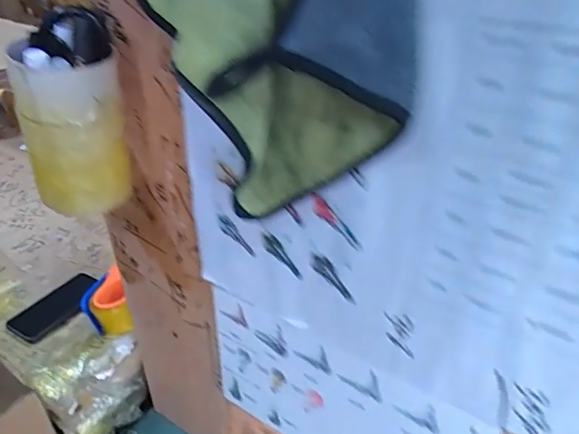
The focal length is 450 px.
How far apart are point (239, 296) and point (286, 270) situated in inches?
3.28

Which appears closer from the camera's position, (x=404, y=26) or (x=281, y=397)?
(x=404, y=26)

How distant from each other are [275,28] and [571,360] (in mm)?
272

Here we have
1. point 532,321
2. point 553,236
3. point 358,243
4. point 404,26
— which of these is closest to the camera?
point 404,26

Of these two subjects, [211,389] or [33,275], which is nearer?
[211,389]

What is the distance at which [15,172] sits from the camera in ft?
3.934

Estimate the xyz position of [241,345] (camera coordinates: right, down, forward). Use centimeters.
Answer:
(-5.2, 14.1, 49.6)

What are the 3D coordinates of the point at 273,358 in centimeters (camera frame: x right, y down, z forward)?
(-1.7, 14.9, 47.3)

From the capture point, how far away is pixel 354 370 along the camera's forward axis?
1.337 ft

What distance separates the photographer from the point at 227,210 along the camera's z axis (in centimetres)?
40.1

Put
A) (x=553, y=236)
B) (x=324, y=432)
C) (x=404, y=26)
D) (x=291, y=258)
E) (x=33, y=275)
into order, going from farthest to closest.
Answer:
(x=33, y=275) → (x=324, y=432) → (x=291, y=258) → (x=553, y=236) → (x=404, y=26)

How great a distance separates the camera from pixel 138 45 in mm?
369

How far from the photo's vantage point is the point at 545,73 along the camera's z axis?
0.220 meters

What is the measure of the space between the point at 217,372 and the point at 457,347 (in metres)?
0.328

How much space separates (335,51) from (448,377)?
0.257m

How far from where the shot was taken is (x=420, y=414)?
1.270ft

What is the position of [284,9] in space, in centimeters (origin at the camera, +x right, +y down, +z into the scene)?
(-0.3, -11.9, 25.8)

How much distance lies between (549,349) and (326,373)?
0.207m

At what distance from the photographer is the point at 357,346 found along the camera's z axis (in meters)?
0.387

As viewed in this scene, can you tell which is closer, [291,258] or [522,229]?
[522,229]

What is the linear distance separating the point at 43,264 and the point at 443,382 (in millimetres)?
842

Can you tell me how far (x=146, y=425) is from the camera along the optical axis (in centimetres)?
72.2

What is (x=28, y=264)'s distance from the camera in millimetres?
922
